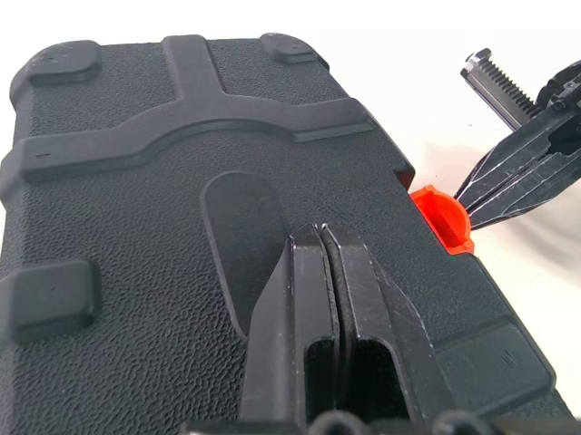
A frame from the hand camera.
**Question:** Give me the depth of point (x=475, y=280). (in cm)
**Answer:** Roughly 11.0 centimeters.

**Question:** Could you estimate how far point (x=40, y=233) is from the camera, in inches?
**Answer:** Roughly 3.7 inches.

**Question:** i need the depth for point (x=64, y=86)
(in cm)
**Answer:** Roughly 13.3 centimeters.

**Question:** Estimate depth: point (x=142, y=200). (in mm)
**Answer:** Roughly 105 millimeters.

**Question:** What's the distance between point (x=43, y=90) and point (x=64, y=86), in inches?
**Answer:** Roughly 0.3 inches.

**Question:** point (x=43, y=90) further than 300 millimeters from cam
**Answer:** Nope.

